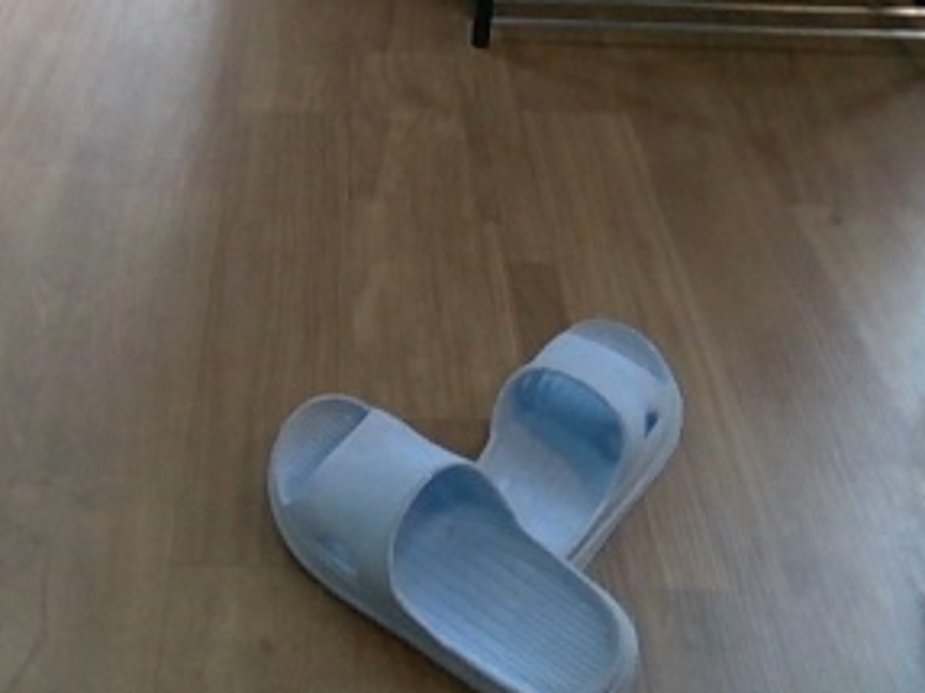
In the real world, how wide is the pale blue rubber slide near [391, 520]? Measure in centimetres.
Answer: 9.5
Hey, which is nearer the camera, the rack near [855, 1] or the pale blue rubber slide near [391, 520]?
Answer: pale blue rubber slide
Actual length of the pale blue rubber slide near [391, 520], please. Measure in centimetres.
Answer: 22.8
